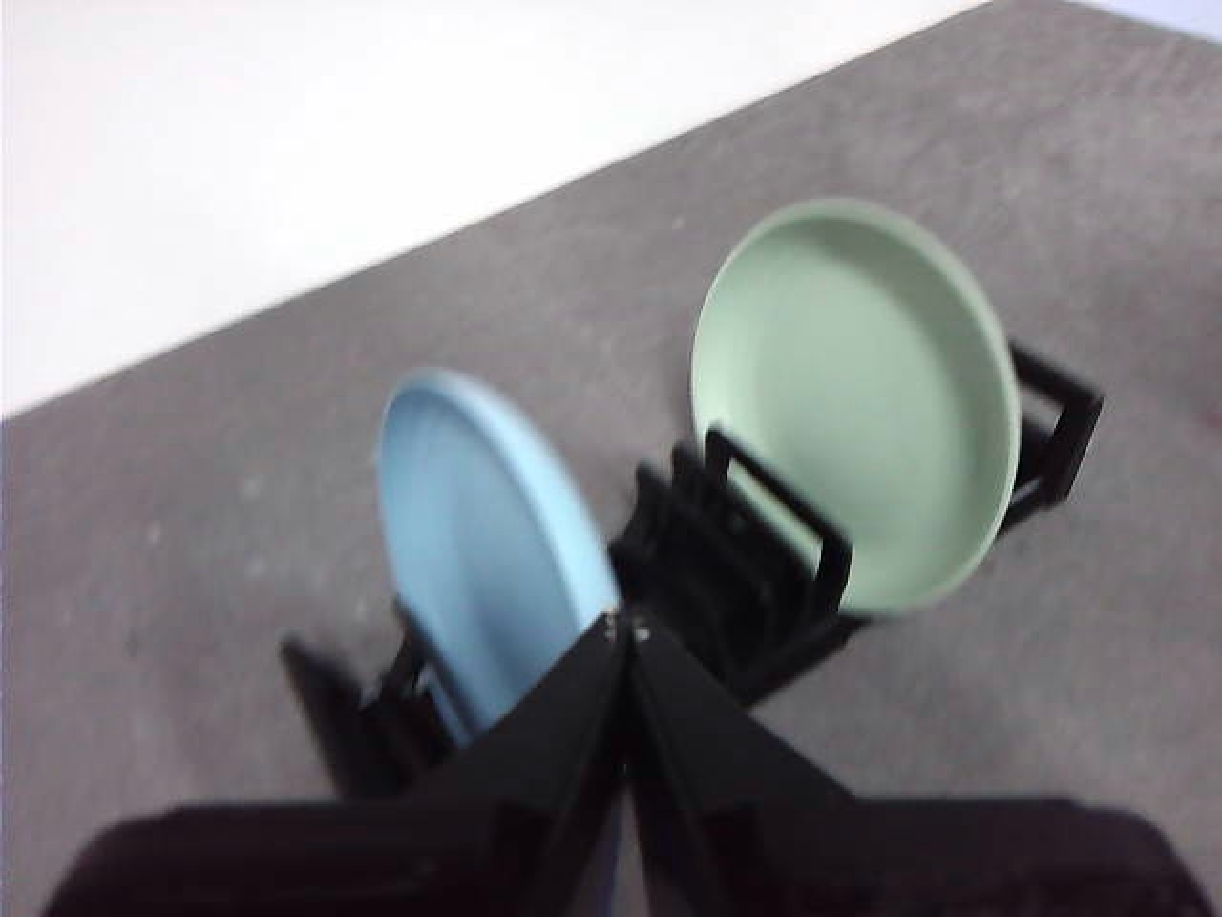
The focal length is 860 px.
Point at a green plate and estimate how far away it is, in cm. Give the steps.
Location: (850, 354)
Edges: (740, 243), (992, 537)
Apparent size = sqrt((992 - 740)**2 + (537 - 243)**2) = 387 px
Physical size ~ 19.1 cm
Distance = focal length * physical size / apparent size = 860 * 19.1 / 387 = 42.4 cm
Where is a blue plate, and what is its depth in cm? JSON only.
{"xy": [493, 543], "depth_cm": 39.4}
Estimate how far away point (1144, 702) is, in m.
0.408
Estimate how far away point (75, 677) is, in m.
0.493
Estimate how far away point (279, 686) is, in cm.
47.3
